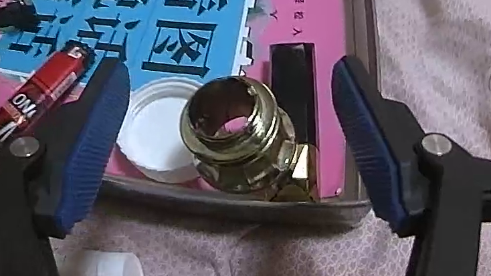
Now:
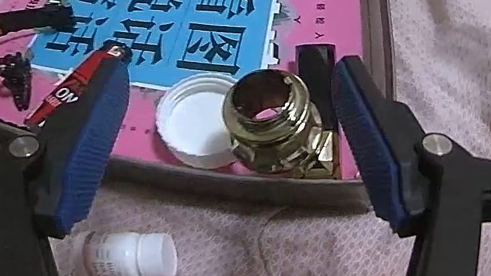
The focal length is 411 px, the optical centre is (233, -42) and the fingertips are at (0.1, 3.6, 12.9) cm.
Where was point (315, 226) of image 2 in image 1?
[290, 247]
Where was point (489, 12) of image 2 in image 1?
[487, 3]
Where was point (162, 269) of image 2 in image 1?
out of view
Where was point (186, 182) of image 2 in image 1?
[149, 198]
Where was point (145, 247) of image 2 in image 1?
[106, 266]
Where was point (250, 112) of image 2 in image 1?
[211, 127]
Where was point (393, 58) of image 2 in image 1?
[379, 57]
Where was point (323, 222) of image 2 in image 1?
[299, 243]
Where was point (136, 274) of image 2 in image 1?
out of view
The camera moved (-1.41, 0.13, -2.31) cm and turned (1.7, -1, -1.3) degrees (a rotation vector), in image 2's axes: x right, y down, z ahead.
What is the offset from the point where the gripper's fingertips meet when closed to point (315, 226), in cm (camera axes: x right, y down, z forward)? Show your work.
Same point in image 1: (290, 247)
Lens distortion: too large to triangulate
Depth ≈ 15.8 cm
Right of the camera ≈ 3.8 cm
Down from the camera ≈ 12.4 cm
From the fingertips = (right, down, depth) - fingertips = (3.8, 12.4, 15.8) - (0.1, 3.6, 12.9) = (3.7, 8.8, 2.9) cm
Would closing now pinch that exact spot? no
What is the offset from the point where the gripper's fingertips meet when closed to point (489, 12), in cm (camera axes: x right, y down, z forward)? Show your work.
Same point in image 1: (487, 3)
Lens distortion: too large to triangulate
Depth ≈ 23.9 cm
Right of the camera ≈ 17.5 cm
Down from the camera ≈ 3.7 cm
From the fingertips = (right, down, depth) - fingertips = (17.5, 3.7, 23.9) - (0.1, 3.6, 12.9) = (17.4, 0.1, 11.0) cm
Would closing now pinch that exact spot? no
